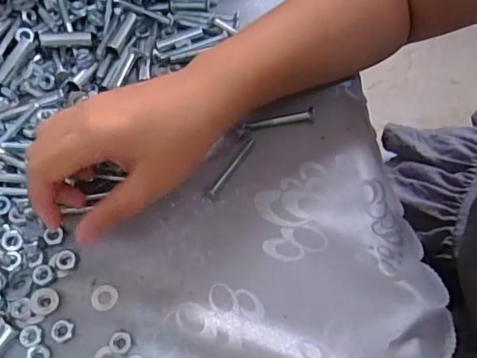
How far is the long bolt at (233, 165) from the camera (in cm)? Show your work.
Edge pixels: (253, 138), (208, 198)
Actual span ≈ 5.3 cm
Apparent span = sqrt((253 - 208)^2 + (198 - 138)^2) = 75 px
Focal length ≈ 470 px
Distance = focal length * actual span / apparent span = 470 * 5.3 / 75 = 33.2 cm
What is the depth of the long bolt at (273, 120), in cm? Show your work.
Edge pixels: (241, 128), (313, 108)
Actual span ≈ 5.6 cm
Apparent span = sqrt((313 - 241)^2 + (128 - 108)^2) = 75 px
Distance = focal length * actual span / apparent span = 470 * 5.6 / 75 = 35.1 cm
